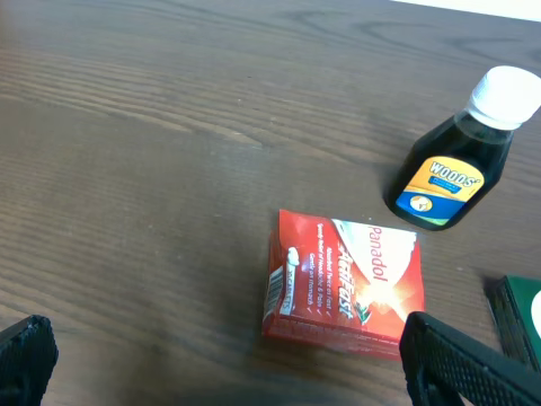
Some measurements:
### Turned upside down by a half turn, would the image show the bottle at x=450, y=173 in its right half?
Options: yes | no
no

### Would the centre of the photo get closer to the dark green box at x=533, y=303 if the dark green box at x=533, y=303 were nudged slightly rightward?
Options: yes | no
no

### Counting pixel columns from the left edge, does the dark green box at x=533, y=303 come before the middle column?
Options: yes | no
no

